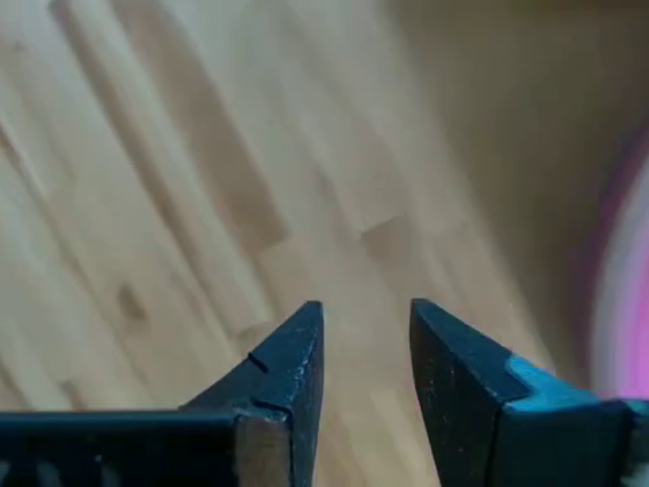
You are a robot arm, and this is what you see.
Which sits in front relative to the camera, point (272, 130) or point (31, 399)? Tell me briefly.

Should be point (272, 130).

Which of point (107, 397) and point (295, 118) is at the greater distance from the camera? Tell me briefly.

Point (107, 397), by depth.

What is the Euclidean distance between point (272, 130) and point (31, 399)? Tell me briefly.

roughly 13.5 inches

